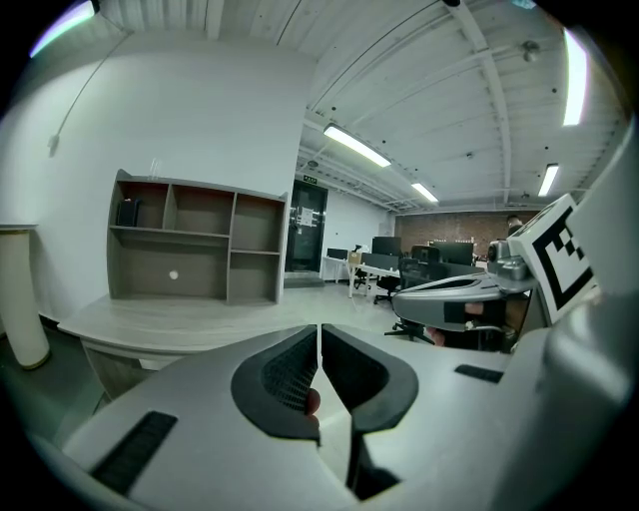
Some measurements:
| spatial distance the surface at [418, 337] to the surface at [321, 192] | 3.86 m |
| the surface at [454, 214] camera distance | 3.65 m |
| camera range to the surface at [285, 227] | 0.85 m |
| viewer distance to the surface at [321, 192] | 3.99 m |
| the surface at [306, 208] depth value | 3.83 m |
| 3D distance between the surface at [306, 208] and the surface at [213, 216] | 3.33 m |
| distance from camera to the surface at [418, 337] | 1.42 m |
